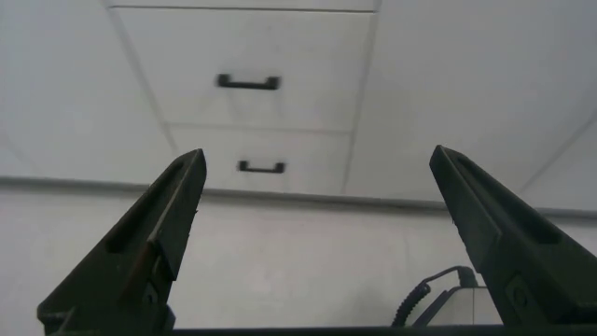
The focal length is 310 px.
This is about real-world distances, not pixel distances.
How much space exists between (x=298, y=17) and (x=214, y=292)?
608 mm

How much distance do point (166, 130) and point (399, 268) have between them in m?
0.639

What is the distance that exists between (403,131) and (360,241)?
13.58 inches

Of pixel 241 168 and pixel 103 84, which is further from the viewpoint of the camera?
pixel 241 168

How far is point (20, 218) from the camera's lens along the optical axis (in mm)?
818

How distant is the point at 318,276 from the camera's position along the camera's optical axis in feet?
2.457

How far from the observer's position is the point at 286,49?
476mm

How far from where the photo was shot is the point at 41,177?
2.900 ft

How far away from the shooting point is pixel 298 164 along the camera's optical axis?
689mm

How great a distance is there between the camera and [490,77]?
1.615 feet

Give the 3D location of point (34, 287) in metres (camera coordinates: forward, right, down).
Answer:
(0.710, -0.609, 0.268)

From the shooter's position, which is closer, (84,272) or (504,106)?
(84,272)

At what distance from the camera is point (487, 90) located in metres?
0.511

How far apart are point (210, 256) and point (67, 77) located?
0.486 m

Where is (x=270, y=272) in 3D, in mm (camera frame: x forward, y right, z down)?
(751, -59, 242)

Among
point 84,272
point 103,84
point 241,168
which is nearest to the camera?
point 84,272

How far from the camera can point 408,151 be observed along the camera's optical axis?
63.5cm
